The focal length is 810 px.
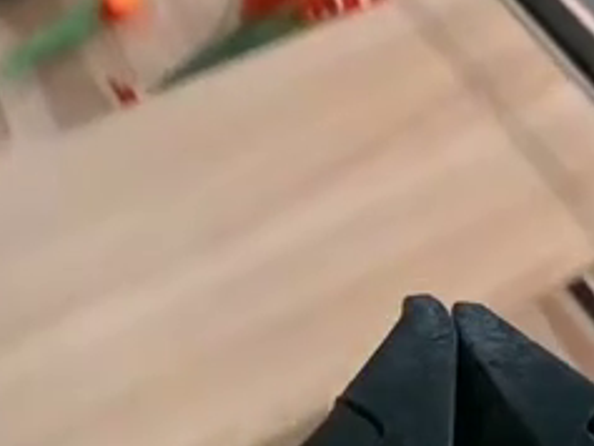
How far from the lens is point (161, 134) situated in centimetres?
42.5

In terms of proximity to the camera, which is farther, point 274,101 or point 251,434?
point 274,101

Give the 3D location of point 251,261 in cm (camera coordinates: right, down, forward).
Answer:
(-2.0, 1.7, 37.8)

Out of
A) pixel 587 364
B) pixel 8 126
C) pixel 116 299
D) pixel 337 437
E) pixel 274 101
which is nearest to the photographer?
pixel 337 437

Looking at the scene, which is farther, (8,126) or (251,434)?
(8,126)

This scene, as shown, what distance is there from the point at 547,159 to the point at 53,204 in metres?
0.24

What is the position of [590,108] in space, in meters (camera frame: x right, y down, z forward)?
(0.152, -0.059, 0.402)

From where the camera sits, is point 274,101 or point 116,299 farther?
point 274,101

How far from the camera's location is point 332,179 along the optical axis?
39.8 centimetres

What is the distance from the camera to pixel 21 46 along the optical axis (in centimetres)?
67.9

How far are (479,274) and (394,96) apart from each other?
112mm

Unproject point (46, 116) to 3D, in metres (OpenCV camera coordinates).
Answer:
(-0.189, -0.082, 0.638)

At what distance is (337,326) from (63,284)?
0.13 metres

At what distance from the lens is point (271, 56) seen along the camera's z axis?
44.5cm

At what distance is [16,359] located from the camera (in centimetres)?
36.6

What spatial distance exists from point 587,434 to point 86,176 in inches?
14.75

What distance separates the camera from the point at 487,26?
43.9 cm

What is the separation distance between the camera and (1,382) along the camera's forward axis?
361 mm

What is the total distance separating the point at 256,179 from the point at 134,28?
0.33 m

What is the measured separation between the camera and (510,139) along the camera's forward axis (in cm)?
39.9

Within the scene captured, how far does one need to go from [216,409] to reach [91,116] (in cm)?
35.1

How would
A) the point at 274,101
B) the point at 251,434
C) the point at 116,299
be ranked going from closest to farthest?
the point at 251,434 → the point at 116,299 → the point at 274,101

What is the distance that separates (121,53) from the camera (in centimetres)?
66.2
